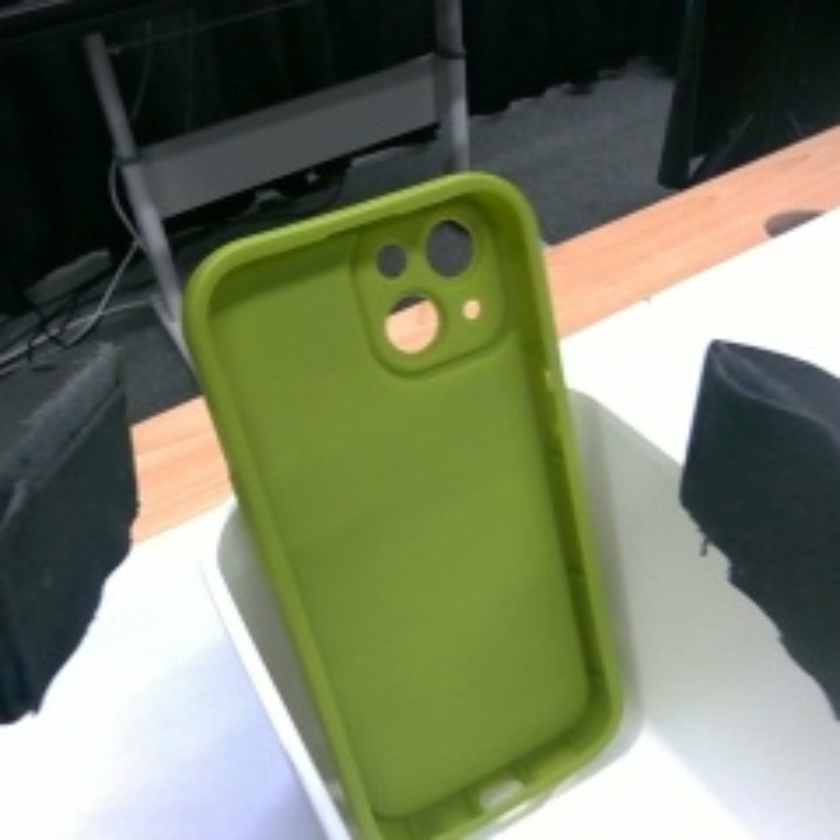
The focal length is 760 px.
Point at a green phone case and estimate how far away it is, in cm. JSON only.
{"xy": [414, 509], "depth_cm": 17.5}
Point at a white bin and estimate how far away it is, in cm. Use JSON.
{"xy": [701, 736], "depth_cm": 18.2}
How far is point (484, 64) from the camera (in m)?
2.188
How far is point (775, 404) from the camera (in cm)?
8.6
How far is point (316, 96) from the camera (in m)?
1.638
